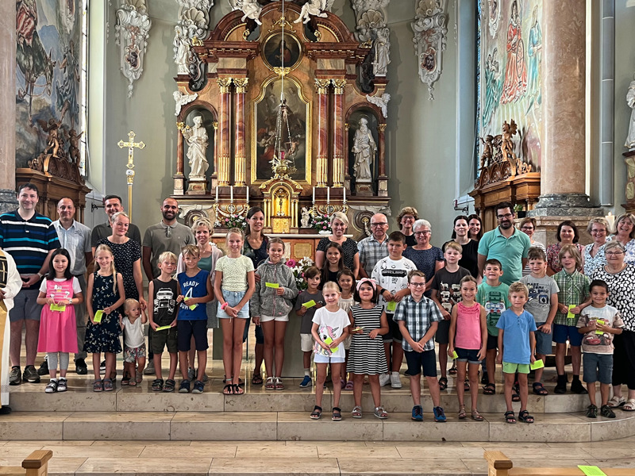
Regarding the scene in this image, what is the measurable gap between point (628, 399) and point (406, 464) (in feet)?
8.03

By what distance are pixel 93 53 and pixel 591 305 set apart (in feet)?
42.2

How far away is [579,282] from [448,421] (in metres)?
1.82

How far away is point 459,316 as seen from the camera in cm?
584

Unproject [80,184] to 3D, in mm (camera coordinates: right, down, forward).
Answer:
(-4541, -1027, 12888)

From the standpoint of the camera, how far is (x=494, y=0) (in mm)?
13766

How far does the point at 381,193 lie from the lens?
1604 cm

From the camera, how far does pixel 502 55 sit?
13.2 m

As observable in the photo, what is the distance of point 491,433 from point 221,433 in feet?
7.42

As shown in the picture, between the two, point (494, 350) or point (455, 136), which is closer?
point (494, 350)

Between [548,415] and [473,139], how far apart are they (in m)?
10.6

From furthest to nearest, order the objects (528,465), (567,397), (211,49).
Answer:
(211,49), (567,397), (528,465)

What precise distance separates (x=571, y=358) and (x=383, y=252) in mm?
2170

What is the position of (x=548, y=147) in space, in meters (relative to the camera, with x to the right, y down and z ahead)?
(3.32, -1.31, 9.88)

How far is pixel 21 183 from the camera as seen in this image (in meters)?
10.3

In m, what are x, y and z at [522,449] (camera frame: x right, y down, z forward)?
(1.65, 1.70, 5.52)

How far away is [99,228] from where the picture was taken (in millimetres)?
6685

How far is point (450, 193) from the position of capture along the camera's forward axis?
1633 centimetres

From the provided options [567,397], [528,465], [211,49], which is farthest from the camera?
[211,49]

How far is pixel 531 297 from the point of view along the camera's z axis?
6.29 m

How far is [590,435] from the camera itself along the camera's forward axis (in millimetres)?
5801

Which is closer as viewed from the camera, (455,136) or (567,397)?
(567,397)

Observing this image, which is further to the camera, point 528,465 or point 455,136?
point 455,136
